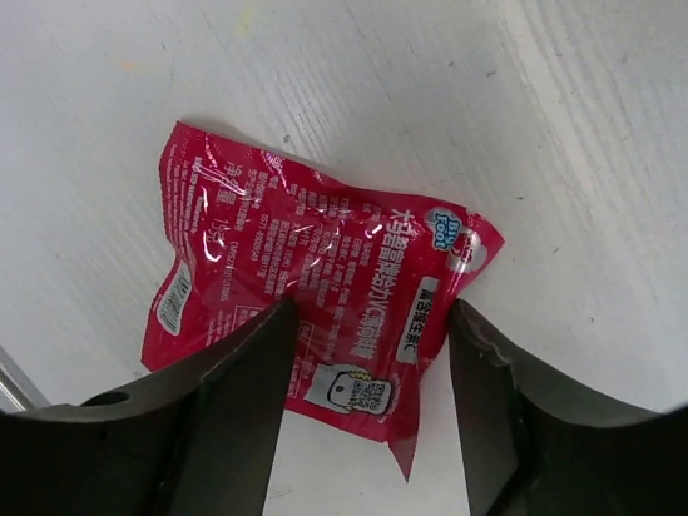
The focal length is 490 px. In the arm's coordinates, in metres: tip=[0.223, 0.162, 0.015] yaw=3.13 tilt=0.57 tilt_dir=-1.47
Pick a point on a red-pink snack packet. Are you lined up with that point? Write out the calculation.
Red-pink snack packet: pixel (374, 264)
Spot straight below the gripper: (371, 311)
Error right in the image ≈ 0.002 m
Error up in the image ≈ 0.019 m
Image right, in the arm's axes = (cos(yaw), sin(yaw)) = (cos(3.13), sin(3.13)) = (-1.000, 0.012)
Image up, in the arm's axes = (-sin(yaw), cos(yaw)) = (-0.012, -1.000)
Move = error right * image right + error up * image up = 0.002 * (-1.000, 0.012) + 0.019 * (-0.012, -1.000) = (-0.002, -0.019) m
Target = tip + move = (0.223, 0.162) + (-0.002, -0.019) = (0.221, 0.143) m
Distance to move = sqrt((-0.002)^2 + (-0.019)^2) = 0.019 m
Lined up (within 0.02 m)? 0.019 < 0.02, so yes
